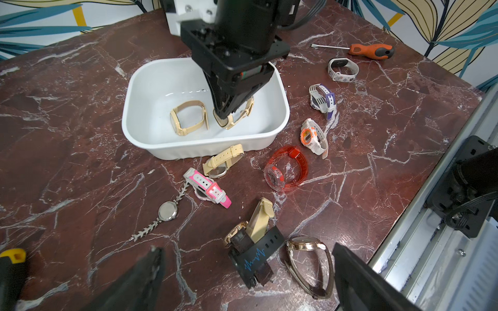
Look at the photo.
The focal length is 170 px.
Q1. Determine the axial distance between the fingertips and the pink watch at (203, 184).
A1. 138 mm

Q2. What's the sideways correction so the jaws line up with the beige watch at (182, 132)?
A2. 114 mm to the left

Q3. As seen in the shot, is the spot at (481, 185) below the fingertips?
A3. nope

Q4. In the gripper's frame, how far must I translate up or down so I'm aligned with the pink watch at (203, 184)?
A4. 56 mm down

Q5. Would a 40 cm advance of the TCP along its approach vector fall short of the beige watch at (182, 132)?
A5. nope

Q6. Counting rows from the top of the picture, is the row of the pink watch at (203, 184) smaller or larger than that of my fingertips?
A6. smaller

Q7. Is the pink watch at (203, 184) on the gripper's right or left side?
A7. left

